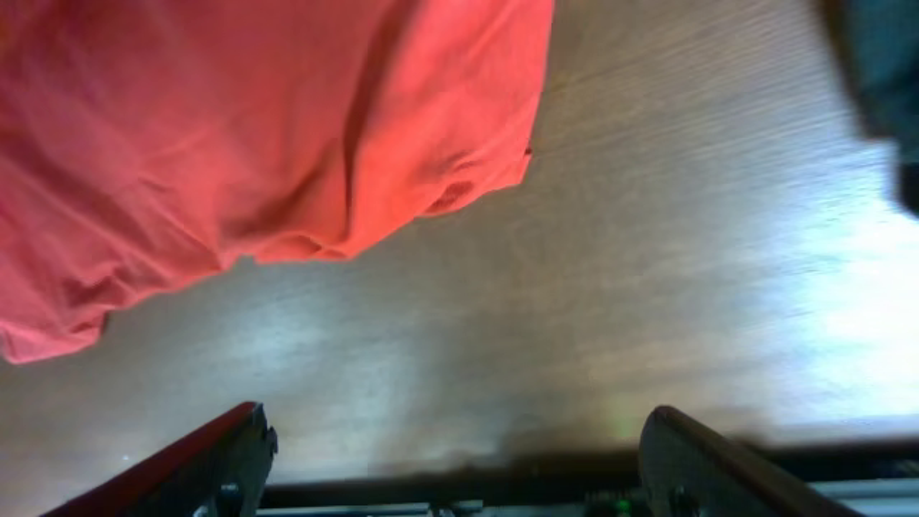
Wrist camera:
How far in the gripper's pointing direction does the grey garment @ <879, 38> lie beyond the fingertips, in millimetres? 125 millimetres in the pointing direction.
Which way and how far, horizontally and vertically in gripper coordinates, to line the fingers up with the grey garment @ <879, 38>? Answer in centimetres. Shift 16.1 centimetres right and 7.4 centimetres up.
